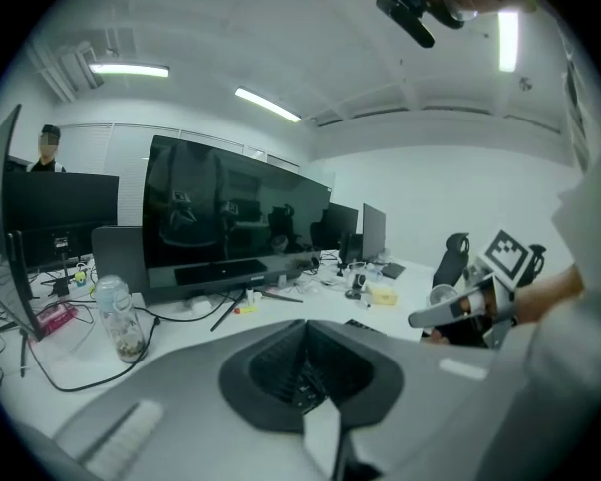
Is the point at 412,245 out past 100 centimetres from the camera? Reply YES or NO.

YES

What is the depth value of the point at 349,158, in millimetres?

2811 millimetres

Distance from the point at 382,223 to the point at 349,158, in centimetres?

221.7 centimetres

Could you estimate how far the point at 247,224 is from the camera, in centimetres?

41.2 centimetres

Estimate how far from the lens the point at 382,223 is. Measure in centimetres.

124.0 centimetres

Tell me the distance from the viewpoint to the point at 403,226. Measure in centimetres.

209.4 centimetres

